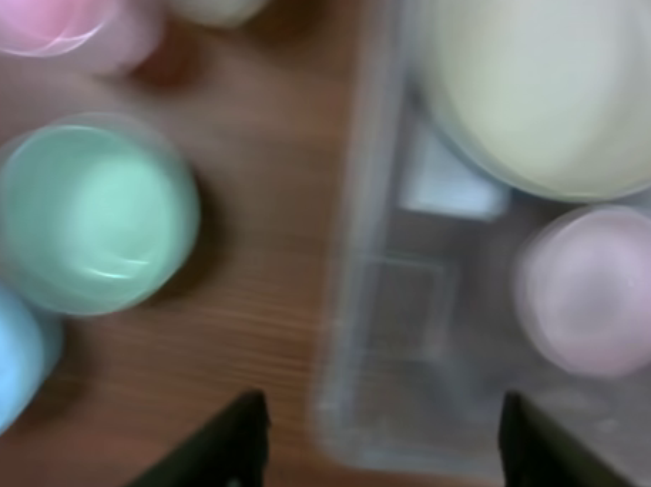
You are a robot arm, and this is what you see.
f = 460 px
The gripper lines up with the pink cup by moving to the left.
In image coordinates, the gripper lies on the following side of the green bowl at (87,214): right.
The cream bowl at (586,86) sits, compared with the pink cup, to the right in the photo.
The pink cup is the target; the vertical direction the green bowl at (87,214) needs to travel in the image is up.
